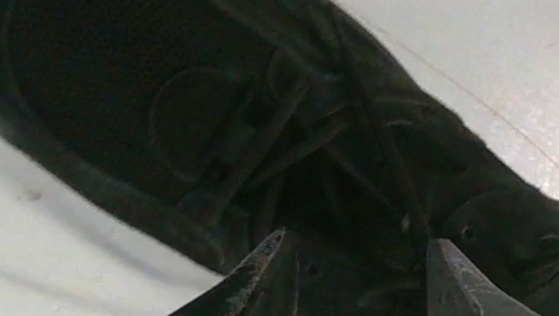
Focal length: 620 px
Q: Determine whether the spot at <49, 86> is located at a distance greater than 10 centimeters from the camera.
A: Yep
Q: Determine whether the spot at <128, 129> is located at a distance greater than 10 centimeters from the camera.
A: Yep
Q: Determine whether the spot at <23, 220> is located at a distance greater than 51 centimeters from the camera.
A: Nope
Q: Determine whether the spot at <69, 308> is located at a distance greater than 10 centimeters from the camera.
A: Yep
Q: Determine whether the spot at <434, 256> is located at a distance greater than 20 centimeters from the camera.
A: Nope
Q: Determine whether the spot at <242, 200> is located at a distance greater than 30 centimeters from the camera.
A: Nope
